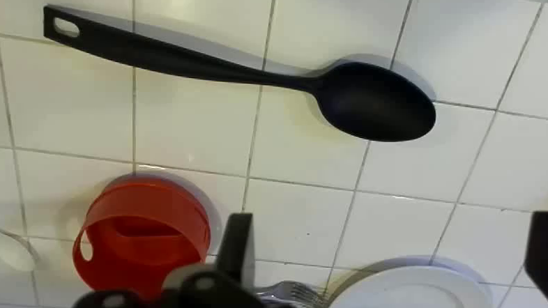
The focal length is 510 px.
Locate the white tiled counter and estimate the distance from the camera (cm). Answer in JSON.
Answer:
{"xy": [190, 122], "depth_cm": 48.3}

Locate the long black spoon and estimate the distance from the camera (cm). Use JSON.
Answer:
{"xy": [210, 69], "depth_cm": 41.7}

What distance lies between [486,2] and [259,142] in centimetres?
23.4

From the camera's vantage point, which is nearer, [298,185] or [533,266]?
[533,266]

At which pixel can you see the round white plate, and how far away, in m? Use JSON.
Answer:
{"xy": [410, 306], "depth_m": 0.605}

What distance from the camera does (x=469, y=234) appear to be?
0.56 metres

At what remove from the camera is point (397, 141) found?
0.45 m

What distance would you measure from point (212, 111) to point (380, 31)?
0.17m

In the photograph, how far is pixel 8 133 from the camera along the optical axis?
49.2cm

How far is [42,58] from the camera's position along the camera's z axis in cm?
45.1

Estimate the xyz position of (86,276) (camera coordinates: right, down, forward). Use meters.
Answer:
(-0.179, 0.118, 0.496)

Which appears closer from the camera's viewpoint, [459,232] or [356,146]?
[356,146]

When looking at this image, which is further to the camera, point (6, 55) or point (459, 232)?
point (459, 232)

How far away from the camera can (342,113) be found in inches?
17.82

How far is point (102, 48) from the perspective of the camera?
41.9 cm

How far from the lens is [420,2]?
422mm

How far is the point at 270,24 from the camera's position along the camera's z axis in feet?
1.42

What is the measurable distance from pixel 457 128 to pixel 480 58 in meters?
0.07

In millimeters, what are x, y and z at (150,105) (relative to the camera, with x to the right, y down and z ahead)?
(-112, -44, 473)

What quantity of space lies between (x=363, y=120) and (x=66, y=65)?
263 millimetres
